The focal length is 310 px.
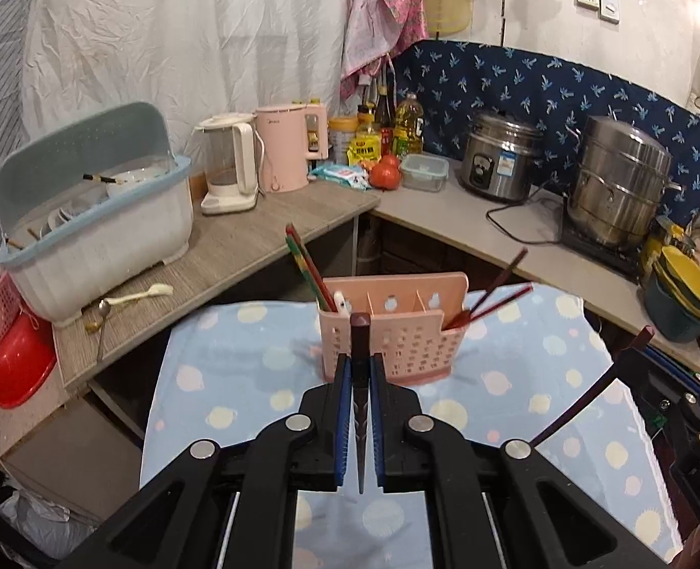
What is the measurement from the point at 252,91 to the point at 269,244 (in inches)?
21.39

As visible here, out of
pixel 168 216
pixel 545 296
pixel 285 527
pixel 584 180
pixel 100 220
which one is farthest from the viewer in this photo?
pixel 584 180

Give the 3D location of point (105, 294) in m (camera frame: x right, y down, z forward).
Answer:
(-0.461, 0.021, 0.456)

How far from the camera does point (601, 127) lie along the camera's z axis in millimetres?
511

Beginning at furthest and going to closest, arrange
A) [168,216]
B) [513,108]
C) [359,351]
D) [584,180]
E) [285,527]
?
1. [513,108]
2. [584,180]
3. [168,216]
4. [359,351]
5. [285,527]

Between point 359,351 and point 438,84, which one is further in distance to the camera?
point 438,84

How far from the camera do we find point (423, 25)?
0.914m

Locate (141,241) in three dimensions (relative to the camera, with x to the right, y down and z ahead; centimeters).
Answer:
(-36.5, -7.3, 45.6)

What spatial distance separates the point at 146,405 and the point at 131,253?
0.336m

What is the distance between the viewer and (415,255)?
94.2 cm

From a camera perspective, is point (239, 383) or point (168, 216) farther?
point (168, 216)

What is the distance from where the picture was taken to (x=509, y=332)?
19.13 inches

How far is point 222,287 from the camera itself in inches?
20.17

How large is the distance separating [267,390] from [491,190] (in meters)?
0.830

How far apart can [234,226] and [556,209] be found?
3.340ft

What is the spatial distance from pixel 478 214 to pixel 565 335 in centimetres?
45.1

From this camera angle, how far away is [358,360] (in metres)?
0.117

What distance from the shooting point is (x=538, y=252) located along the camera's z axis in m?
0.673

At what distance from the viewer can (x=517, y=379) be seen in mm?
416

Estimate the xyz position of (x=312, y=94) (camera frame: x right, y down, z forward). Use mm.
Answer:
(-136, -654, 934)

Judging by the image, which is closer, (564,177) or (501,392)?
(501,392)

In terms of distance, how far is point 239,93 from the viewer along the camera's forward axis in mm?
750

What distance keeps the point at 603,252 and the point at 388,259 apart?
0.670m
